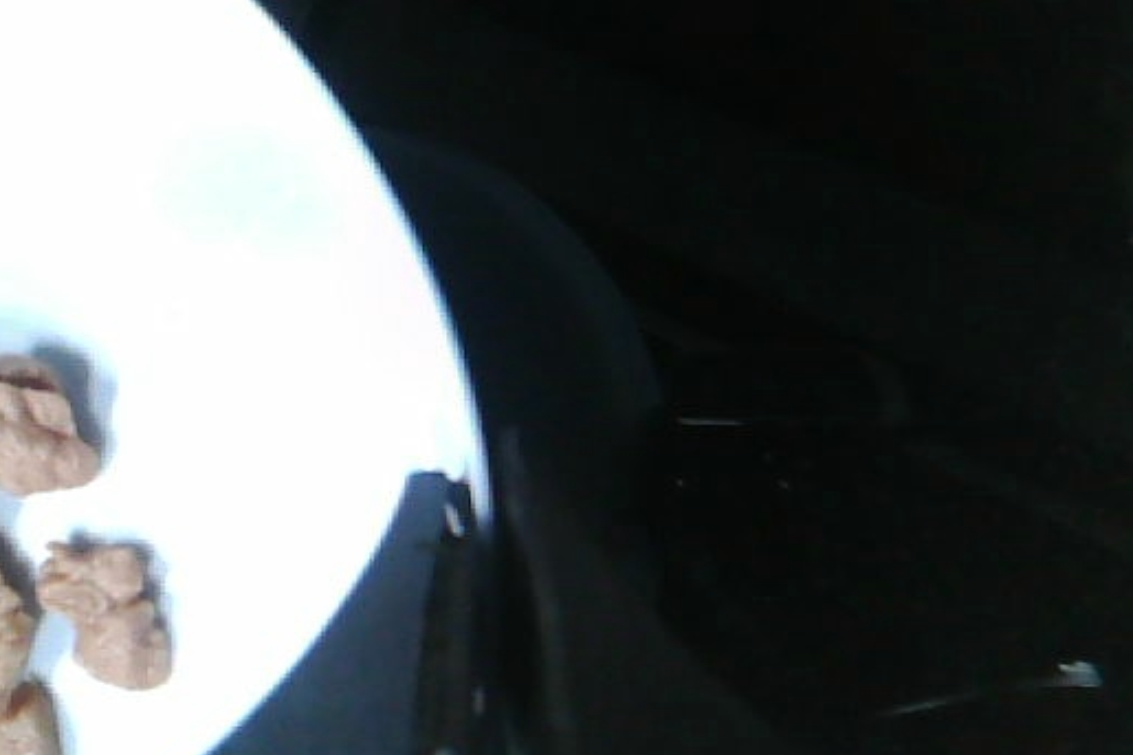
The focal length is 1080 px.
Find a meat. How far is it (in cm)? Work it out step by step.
Location: (91, 586)
Endpoints: (81, 548), (126, 687)
Size in the image = √((126 - 81)² + (687 - 548)²) = 146 px
Actual size ≈ 1.7 cm
Distance = focal length · actual size / size in the image = 1080 · 1.7 / 146 = 12.6 cm
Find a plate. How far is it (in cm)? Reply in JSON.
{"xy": [67, 148], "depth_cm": 12.8}
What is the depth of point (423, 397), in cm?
11.0
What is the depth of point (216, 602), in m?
0.130
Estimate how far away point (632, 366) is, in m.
0.181
